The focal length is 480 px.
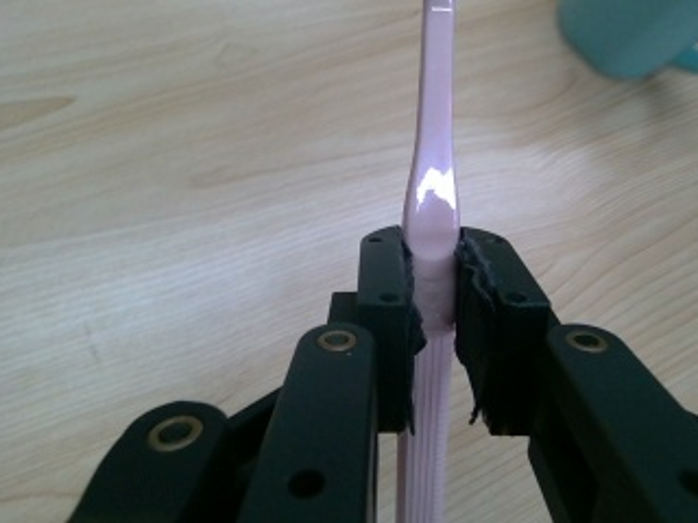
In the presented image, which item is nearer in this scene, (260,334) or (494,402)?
(494,402)

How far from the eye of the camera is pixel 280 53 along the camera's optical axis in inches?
9.27

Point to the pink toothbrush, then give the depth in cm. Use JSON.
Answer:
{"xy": [435, 186], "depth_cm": 9.3}

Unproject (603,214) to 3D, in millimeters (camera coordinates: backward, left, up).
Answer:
(-241, -135, 25)

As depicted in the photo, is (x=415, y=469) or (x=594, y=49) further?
(x=594, y=49)

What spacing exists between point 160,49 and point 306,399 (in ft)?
0.716

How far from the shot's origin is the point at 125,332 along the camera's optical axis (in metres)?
0.195

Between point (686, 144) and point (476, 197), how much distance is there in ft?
0.463

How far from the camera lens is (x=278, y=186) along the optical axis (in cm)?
21.9

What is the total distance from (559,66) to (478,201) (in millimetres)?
102

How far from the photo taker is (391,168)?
0.229 m

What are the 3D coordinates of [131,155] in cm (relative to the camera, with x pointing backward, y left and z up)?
(-21.3, 9.4, 4.6)

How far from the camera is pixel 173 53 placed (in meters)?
0.227

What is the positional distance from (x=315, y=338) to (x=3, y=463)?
0.557 feet

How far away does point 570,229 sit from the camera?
9.27 inches

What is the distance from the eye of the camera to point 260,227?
0.699ft

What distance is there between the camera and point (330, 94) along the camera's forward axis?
234 mm

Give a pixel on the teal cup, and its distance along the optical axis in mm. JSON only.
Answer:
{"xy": [642, 33], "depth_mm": 225}

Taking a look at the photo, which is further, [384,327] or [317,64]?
[317,64]
